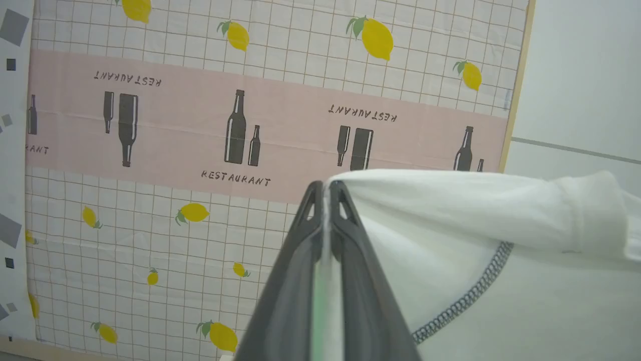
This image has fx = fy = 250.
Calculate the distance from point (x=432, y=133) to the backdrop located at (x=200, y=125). 60.5 centimetres.
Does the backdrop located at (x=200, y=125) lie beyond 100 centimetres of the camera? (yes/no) No.
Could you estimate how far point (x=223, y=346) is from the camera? 69.9 centimetres.
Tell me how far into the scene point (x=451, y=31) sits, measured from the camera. 62.7 centimetres.
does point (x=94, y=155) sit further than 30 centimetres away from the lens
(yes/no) Yes.
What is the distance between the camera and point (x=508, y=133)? 65.6 centimetres.
